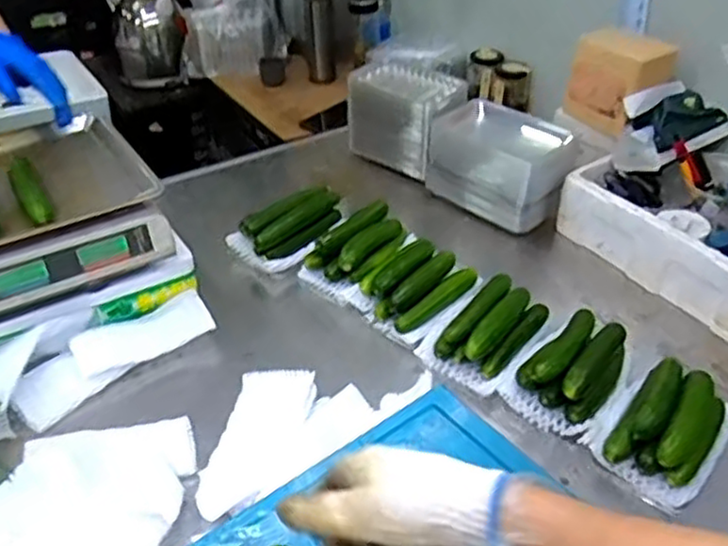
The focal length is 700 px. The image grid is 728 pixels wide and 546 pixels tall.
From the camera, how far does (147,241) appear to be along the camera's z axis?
32.16 inches

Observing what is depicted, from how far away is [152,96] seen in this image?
1.840 meters

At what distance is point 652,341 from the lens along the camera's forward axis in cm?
89.3

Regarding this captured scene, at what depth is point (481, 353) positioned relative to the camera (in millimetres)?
805

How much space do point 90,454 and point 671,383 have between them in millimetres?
593

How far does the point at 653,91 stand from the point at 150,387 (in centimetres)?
80.9

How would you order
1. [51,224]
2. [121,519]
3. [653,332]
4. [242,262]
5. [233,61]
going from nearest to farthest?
1. [121,519]
2. [51,224]
3. [653,332]
4. [242,262]
5. [233,61]

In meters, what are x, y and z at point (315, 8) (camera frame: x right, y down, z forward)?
(-0.109, -0.601, 1.592)

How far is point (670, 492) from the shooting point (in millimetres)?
692

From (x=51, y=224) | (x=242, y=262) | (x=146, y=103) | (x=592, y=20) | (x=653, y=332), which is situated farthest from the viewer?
(x=146, y=103)

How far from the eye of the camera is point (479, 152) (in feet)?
3.445

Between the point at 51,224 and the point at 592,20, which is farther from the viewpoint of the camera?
the point at 592,20

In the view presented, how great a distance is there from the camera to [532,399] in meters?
0.783

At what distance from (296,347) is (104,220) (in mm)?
283

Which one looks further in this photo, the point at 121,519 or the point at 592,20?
the point at 592,20

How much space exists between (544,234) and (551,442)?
1.364ft

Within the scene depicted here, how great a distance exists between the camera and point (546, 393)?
774 millimetres

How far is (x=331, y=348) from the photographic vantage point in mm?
899

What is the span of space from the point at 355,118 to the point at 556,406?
650mm

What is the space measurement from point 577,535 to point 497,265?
78.7cm

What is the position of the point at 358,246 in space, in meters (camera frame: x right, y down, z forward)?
(-0.008, -0.036, 0.937)

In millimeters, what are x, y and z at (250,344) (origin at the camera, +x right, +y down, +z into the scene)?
(-147, 92, 905)

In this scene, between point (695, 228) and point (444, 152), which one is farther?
point (444, 152)
